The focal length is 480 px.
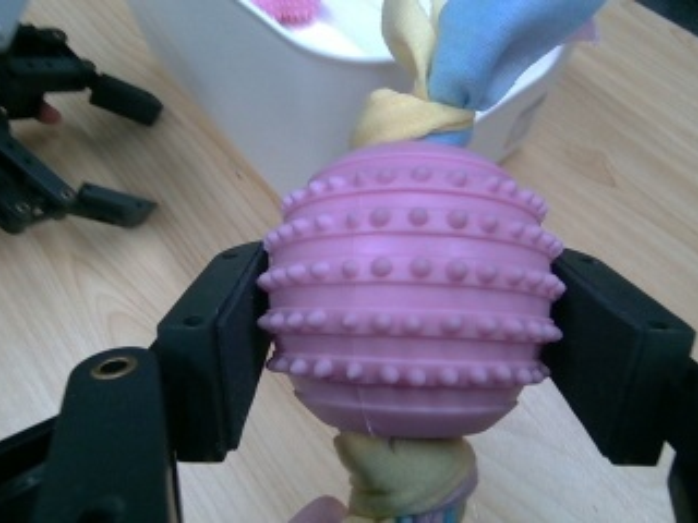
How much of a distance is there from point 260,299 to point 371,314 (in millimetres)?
31

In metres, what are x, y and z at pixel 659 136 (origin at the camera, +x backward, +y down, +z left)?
(-0.321, -0.087, -0.216)

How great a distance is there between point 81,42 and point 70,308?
8.71 inches

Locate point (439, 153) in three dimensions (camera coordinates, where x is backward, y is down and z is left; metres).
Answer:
(-0.079, -0.018, -0.015)

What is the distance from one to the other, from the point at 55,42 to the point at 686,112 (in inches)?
16.42

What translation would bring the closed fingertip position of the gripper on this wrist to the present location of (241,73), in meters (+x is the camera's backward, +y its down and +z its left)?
(-0.091, -0.087, 0.058)

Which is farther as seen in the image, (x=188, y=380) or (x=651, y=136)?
(x=651, y=136)

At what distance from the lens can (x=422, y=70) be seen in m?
0.090

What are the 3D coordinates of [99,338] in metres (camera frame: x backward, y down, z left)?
(-0.260, 0.042, 0.135)

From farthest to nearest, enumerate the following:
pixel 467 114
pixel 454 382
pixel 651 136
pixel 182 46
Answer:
pixel 651 136 → pixel 182 46 → pixel 467 114 → pixel 454 382

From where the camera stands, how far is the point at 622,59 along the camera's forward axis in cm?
35.5

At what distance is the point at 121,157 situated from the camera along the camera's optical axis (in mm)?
316

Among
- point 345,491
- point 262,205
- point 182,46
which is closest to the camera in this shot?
point 345,491

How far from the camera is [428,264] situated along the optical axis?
0.228 feet

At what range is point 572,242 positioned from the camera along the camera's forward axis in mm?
283

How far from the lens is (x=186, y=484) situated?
227 millimetres

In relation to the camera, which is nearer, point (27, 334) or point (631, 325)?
point (631, 325)

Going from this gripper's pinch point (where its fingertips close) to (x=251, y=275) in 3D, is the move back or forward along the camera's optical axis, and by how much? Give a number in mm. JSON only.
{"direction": "back", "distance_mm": 24}

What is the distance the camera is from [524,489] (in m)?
0.224

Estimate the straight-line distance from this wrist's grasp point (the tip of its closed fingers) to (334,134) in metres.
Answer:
0.088

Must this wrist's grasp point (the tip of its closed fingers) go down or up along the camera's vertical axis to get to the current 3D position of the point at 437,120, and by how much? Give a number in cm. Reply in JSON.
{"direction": "up", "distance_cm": 3.3}

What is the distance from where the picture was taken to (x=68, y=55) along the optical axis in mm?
287

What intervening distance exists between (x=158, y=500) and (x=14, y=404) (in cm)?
25.4

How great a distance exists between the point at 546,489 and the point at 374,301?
20.6 centimetres

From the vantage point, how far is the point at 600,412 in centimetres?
7.5
